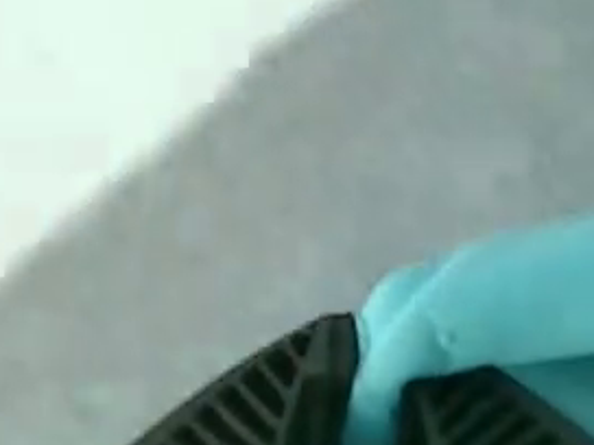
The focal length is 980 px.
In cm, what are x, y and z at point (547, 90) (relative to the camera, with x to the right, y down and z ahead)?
(8.1, -4.3, 31.2)

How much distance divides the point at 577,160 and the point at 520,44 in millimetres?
54

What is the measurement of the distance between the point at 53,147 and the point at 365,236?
16.4 cm

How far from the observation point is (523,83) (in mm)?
319

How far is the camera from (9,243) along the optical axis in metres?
0.474

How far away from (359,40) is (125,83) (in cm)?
10.3

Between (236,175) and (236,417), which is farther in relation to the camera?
(236,175)

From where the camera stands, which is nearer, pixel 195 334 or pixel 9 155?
pixel 195 334

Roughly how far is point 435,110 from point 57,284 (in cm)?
19.9

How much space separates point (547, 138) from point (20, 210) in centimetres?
25.6

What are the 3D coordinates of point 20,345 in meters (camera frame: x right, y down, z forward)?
(-0.119, 0.053, 0.452)

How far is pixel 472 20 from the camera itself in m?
0.346

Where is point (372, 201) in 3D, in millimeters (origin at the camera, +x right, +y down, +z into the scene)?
(26, -7, 345)

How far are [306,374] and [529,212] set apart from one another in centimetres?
19.5

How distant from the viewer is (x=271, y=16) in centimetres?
40.6

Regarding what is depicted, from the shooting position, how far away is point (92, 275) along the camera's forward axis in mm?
437

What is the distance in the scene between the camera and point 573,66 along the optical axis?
0.308 meters

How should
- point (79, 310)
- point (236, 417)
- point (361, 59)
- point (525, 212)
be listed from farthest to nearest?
point (79, 310), point (361, 59), point (525, 212), point (236, 417)

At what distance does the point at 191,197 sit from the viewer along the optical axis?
413mm

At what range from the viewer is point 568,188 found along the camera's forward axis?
29.2 centimetres

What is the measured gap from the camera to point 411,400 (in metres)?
0.118

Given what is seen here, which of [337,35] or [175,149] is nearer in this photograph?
[337,35]

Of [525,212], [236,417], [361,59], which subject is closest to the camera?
[236,417]
